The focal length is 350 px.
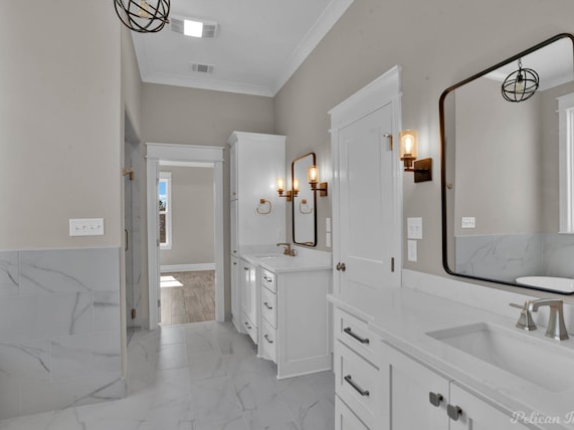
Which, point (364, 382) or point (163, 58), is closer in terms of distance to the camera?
point (364, 382)

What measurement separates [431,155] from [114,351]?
8.15 feet

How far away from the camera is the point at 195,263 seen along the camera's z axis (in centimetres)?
852

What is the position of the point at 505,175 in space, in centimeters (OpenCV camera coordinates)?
(89, -16, 141)

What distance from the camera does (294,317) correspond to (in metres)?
2.83

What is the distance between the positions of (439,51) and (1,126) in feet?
8.93

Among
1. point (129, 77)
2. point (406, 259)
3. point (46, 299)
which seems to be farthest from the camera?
point (129, 77)

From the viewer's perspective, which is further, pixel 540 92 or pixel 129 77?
pixel 129 77

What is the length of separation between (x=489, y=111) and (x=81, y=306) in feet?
8.99

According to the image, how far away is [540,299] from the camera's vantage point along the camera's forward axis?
1.16m

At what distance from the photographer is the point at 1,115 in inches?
94.1

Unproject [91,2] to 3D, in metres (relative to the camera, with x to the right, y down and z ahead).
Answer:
(-1.36, -1.49, 2.53)

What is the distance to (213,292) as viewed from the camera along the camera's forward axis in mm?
6065

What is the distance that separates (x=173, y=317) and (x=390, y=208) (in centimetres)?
350

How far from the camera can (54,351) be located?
8.10 ft

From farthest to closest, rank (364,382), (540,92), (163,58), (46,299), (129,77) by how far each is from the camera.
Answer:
(163,58) > (129,77) > (46,299) > (364,382) > (540,92)

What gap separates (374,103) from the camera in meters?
2.35

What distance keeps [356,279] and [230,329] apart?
2106 millimetres

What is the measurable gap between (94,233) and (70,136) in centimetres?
69

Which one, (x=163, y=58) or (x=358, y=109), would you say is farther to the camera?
(x=163, y=58)

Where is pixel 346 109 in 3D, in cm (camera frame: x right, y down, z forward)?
(46, -81, 269)

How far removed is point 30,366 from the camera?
2435mm

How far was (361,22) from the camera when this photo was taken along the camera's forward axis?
252cm
